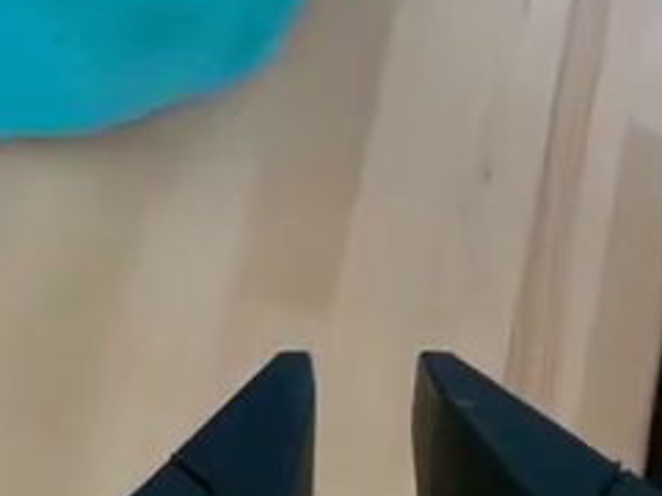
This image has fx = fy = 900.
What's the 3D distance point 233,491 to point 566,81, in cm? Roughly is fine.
It comes to 43 cm.

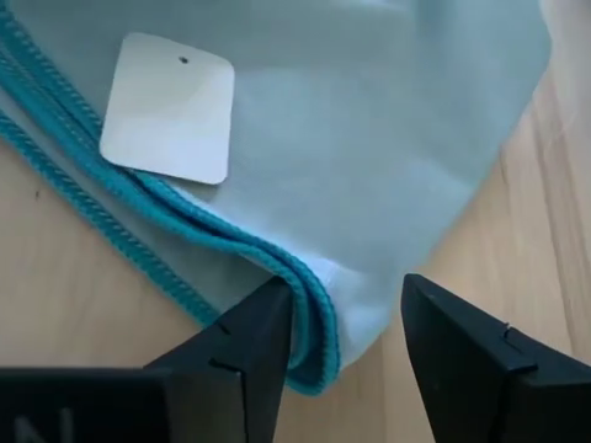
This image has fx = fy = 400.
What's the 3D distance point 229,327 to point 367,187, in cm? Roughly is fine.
It comes to 9 cm.

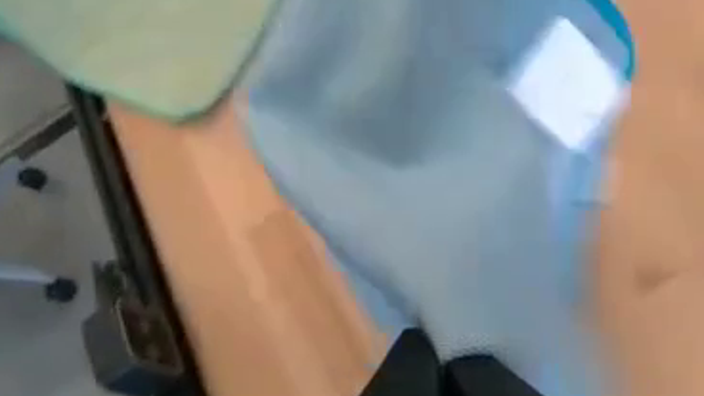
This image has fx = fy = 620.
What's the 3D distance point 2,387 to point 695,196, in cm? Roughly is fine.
It comes to 164 cm.

